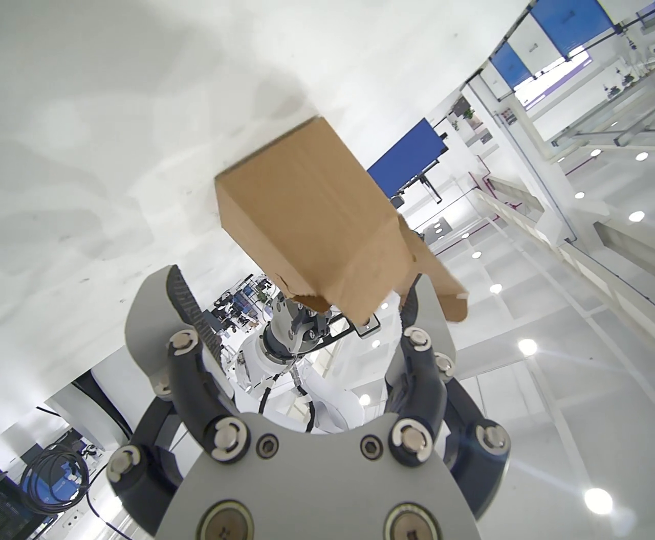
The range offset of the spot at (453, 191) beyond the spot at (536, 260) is 1.6 meters.
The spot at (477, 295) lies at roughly 6.2 meters from the camera.
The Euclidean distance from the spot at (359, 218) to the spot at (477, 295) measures 7.3 meters.
